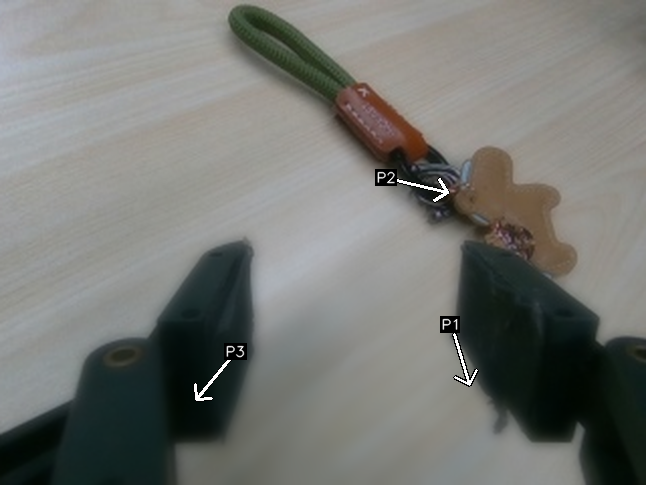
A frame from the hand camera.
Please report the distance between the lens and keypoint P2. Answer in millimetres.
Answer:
161 mm.
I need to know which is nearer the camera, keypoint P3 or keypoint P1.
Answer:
Keypoint P3.
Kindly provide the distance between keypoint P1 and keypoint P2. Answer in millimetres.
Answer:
67 mm.
